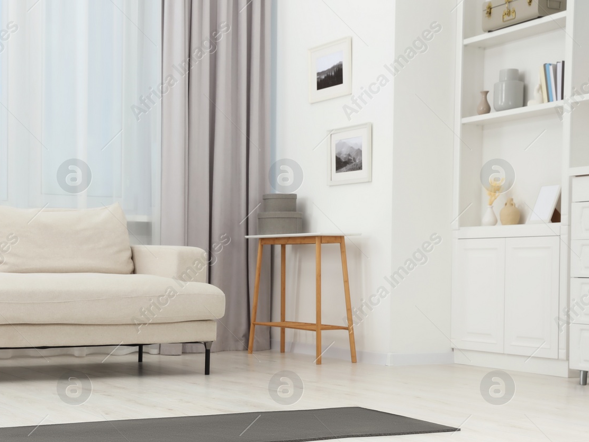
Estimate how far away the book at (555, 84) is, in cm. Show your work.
Endpoints: (553, 64), (557, 100)
Real size ≈ 18.0 cm
Size in the image = √((557 − 553)² + (100 − 64)²) = 36 px
Focal length ≈ 850 px
Depth = focal length × real size / size in the image = 850 × 18.0 / 36 = 425.0 cm
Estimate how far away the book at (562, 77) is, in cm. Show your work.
Endpoints: (561, 60), (560, 99)
Real size ≈ 18.8 cm
Size in the image = √((561 − 560)² + (99 − 60)²) = 39 px
Depth = focal length × real size / size in the image = 850 × 18.8 / 39 = 409.7 cm
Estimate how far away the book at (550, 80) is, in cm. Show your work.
Endpoints: (549, 63), (552, 101)
Real size ≈ 19.0 cm
Size in the image = √((552 − 549)² + (101 − 63)²) = 38 px
Depth = focal length × real size / size in the image = 850 × 19.0 / 38 = 425.0 cm
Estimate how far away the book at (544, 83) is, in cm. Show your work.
Endpoints: (541, 65), (545, 102)
Real size ≈ 18.6 cm
Size in the image = √((545 − 541)² + (102 − 65)²) = 37 px
Depth = focal length × real size / size in the image = 850 × 18.6 / 37 = 427.3 cm
